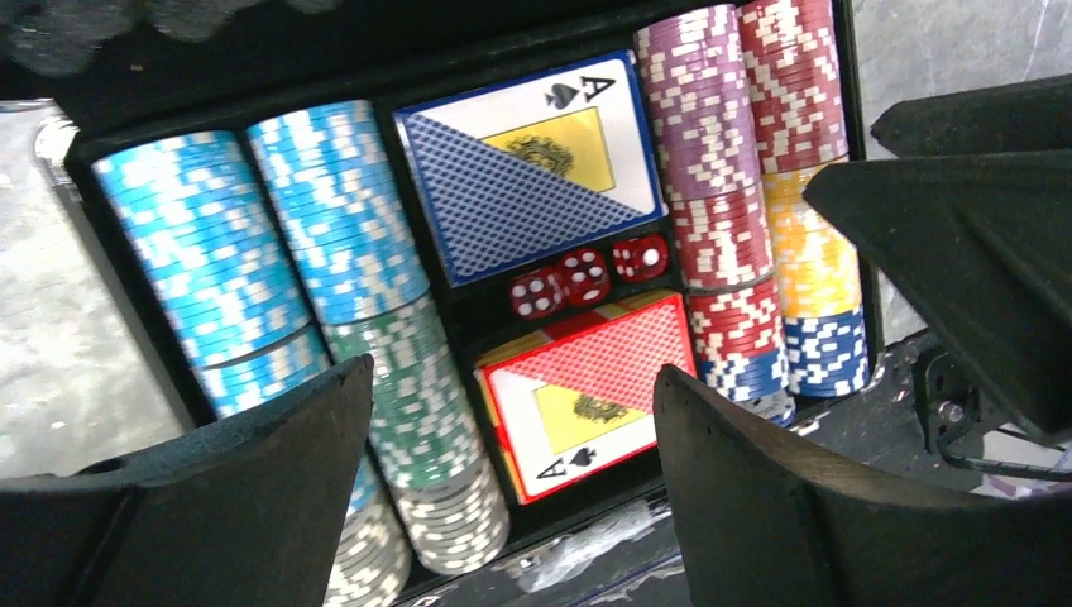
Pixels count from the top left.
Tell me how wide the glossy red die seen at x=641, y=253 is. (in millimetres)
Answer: 23 mm
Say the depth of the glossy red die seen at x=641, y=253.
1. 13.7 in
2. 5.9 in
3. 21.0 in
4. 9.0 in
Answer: 4
